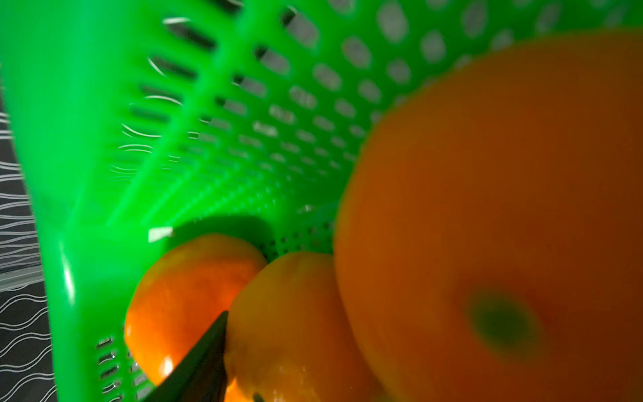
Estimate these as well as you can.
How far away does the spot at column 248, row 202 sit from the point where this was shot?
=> ~0.119 m
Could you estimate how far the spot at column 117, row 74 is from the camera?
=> ~0.048 m
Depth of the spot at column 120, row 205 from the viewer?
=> ~0.105 m
